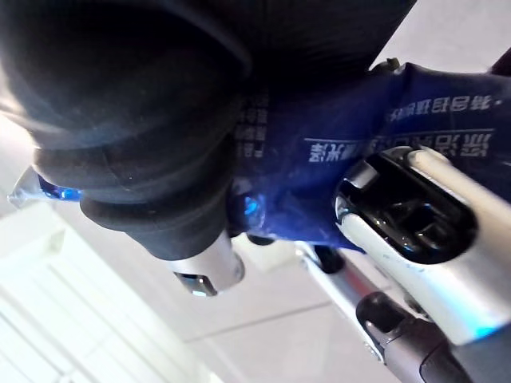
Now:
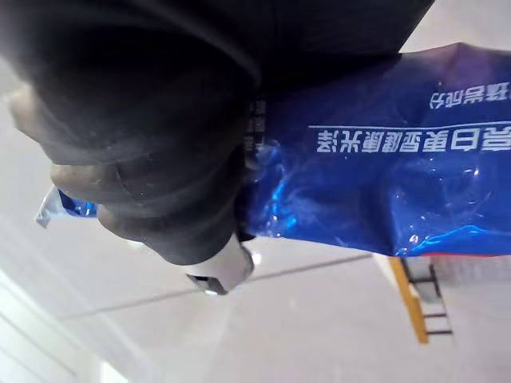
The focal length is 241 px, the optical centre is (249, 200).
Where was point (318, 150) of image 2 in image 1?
moved
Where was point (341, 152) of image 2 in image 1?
moved
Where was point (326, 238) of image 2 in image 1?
on the gripper
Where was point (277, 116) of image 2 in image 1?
moved
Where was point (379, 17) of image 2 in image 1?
on the gripper
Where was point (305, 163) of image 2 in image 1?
moved
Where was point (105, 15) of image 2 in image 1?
on the gripper
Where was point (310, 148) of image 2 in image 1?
moved
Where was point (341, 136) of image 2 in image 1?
moved
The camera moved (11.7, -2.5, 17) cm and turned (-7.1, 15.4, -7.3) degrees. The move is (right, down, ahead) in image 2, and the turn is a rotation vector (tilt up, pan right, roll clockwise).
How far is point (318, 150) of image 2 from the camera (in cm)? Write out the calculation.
Same point in image 1: it moved, so can't triangulate
Depth by eye ≈ 8.6 cm
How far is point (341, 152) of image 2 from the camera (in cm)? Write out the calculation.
Same point in image 1: it moved, so can't triangulate
Depth by eye ≈ 8.4 cm
